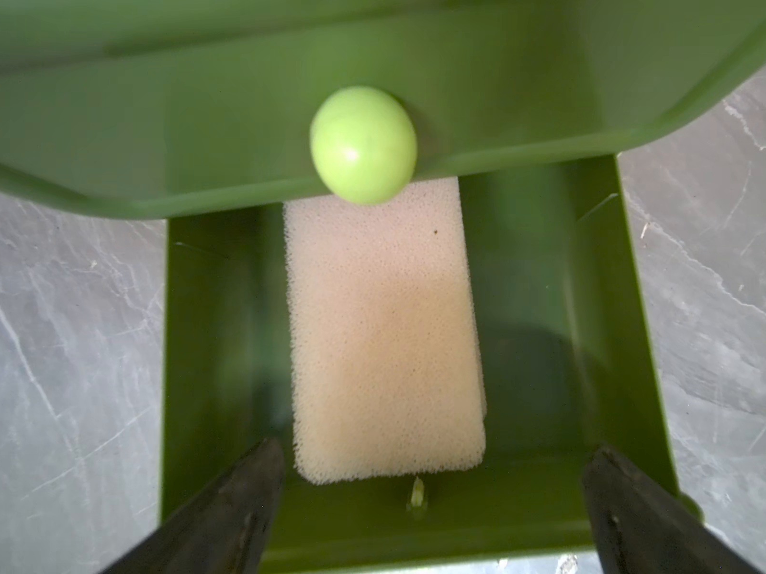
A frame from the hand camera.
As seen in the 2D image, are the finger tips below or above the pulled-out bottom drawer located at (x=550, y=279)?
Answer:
Below.
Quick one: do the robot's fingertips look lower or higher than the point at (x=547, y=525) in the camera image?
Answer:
Higher.
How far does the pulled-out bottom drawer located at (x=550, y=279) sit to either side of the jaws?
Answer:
Right by 0.070 metres.
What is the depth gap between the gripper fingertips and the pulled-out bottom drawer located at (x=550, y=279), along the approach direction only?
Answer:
0.100 metres.
